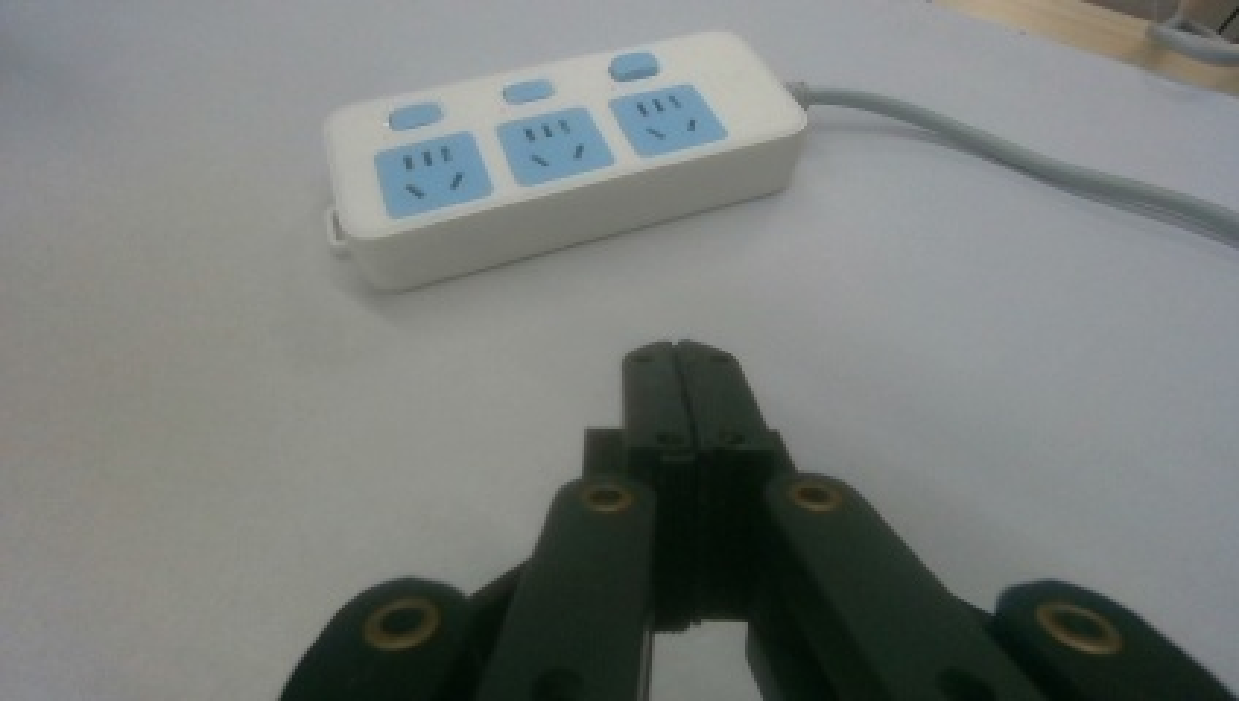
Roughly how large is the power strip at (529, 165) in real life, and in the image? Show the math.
Actual size ≈ 16.5 cm
Edge pixels: (336, 206), (799, 108)
Apparent size = sqrt((799 - 336)^2 + (206 - 108)^2) = 473 px
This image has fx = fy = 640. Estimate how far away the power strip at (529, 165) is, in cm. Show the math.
Depth = focal length * actual size / apparent size = 640 * 16.5 / 473 = 22.3 cm
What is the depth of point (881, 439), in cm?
19.3
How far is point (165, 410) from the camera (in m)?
0.20
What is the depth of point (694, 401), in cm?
9.3
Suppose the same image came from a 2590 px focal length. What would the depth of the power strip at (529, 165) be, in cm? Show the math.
Depth = focal length * actual size / apparent size = 2590 * 16.5 / 473 = 90.3 cm
